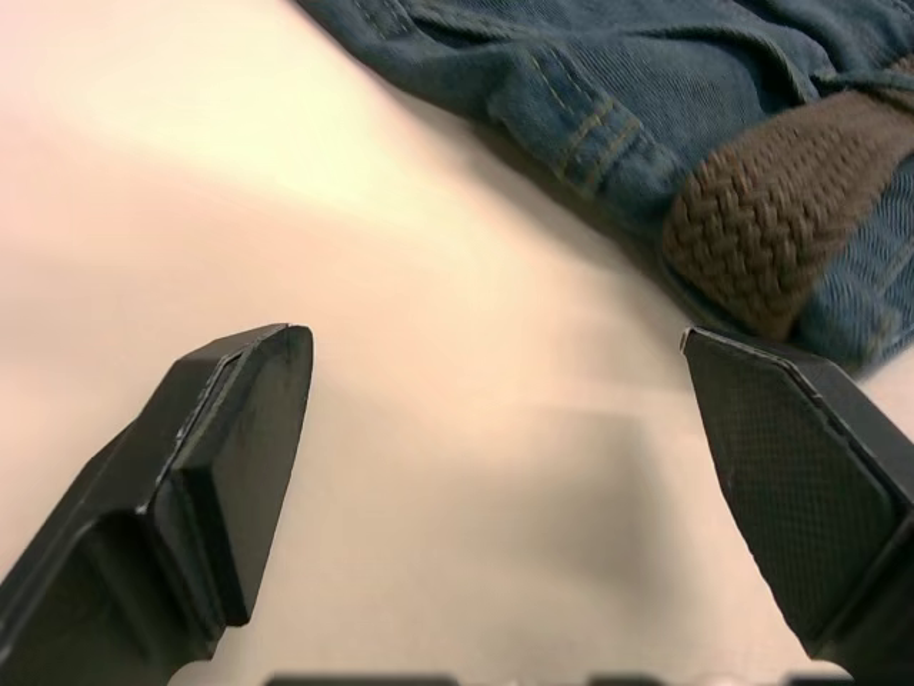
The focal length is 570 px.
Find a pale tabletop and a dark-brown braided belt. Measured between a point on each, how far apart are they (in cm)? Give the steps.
Pale tabletop: pixel (427, 386), depth ~ 11.2 cm
Dark-brown braided belt: pixel (771, 199), depth ~ 11.5 cm
Gap in the image plane ~ 8.0 cm
Depth gap = 11.5 - 11.2 = 0.3 cm
Straight-line distance = sqrt(gap in the image plane**2 + depth gap**2) = sqrt(8.0**2 + 0.3**2) = 8.0 cm
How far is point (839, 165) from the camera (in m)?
0.123
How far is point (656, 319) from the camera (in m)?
0.134
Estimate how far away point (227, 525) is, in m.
0.062
